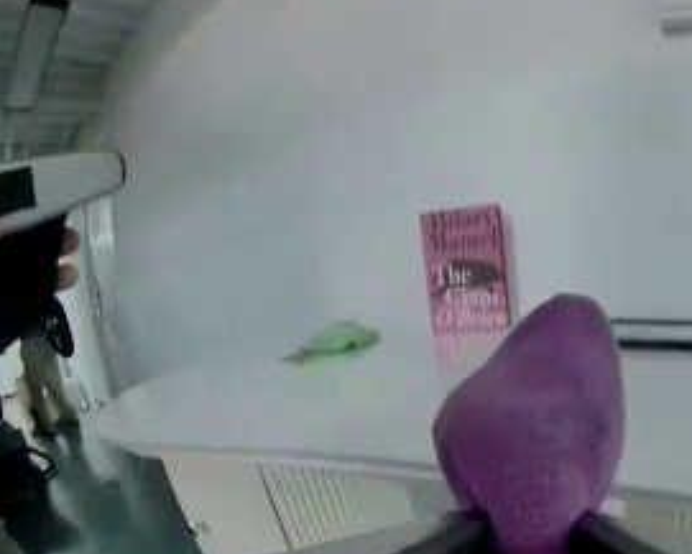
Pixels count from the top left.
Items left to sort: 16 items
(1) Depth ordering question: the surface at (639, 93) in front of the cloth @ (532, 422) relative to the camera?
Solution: No.
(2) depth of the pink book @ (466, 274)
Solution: 71.4 centimeters.
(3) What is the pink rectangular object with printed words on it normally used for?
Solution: Reading
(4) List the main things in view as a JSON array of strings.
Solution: ["pink book", "crumpled green item", "purple object at the gripper", "white table", "person's legs in the background"]
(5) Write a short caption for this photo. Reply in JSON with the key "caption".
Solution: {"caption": "A wrist camera's view of a white table with some items on it"}
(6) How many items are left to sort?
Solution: 16 items
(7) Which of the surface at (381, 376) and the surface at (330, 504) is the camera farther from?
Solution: The surface at (381, 376).
